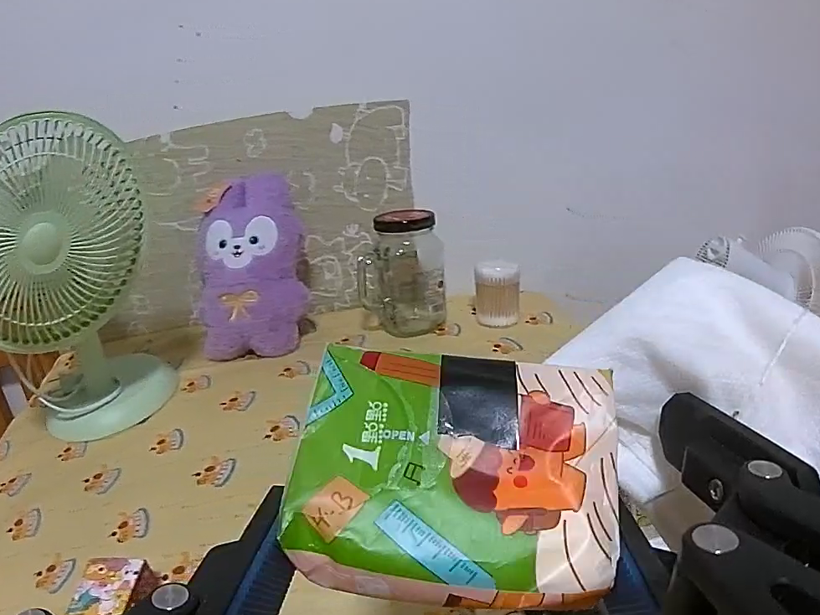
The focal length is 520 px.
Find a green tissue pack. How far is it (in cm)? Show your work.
Location: (451, 478)
Opposite edges: (291, 466), (617, 496)
Size in pixels = sqrt((617 - 291)^2 + (496 - 466)^2) = 327 px
Physical size: about 7.0 cm
Depth = focal length * physical size / size in pixels = 520 * 7.0 / 327 = 11.1 cm
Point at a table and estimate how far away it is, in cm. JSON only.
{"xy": [234, 438], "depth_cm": 43.9}
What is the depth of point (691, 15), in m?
0.619
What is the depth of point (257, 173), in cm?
60.5
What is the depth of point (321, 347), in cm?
60.2
